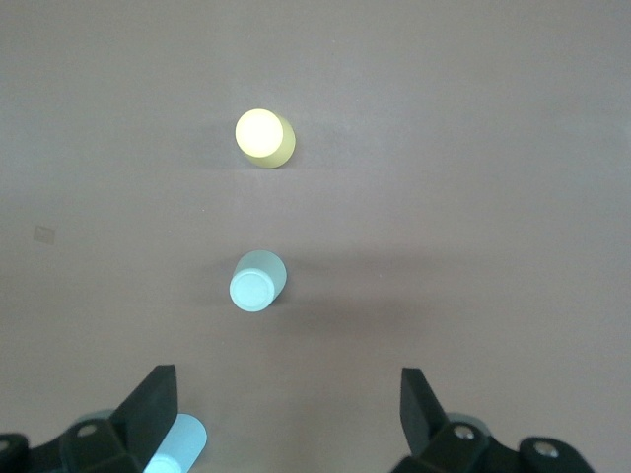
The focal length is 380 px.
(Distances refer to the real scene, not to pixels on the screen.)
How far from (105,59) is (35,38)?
96mm

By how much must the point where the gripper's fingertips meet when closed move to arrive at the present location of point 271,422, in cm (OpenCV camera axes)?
(-6.1, 22.5, 42.3)

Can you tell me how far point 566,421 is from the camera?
0.582 m

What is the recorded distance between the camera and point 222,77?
0.518m

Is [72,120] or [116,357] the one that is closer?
[72,120]

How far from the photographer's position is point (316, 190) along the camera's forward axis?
0.538 m

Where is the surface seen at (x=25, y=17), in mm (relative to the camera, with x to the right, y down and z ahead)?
(-392, -296, 509)

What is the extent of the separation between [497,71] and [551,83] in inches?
3.01

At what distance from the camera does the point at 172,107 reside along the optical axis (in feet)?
1.719

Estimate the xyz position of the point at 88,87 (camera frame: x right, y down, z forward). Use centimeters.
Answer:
(-31.7, -20.8, 52.1)

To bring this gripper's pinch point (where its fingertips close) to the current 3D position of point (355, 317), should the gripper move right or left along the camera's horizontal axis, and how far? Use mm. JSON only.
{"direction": "right", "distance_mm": 66}

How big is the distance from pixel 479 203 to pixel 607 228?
0.623 feet

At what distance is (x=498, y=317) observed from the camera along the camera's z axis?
1.839 feet

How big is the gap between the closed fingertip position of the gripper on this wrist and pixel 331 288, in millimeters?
395

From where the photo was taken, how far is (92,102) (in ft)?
1.717

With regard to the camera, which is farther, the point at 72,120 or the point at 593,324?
the point at 593,324

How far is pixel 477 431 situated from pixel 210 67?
1.759 feet

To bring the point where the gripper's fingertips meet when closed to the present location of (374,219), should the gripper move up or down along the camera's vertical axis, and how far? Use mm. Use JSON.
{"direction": "up", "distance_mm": 86}

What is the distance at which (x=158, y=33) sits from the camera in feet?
1.674

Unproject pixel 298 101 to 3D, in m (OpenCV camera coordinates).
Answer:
(-0.027, -0.188, 0.522)

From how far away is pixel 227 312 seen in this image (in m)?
0.564

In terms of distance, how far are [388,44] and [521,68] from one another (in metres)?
0.183

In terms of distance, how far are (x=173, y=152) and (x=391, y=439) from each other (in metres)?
0.540

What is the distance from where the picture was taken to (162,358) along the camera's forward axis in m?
0.574

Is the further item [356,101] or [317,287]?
[317,287]
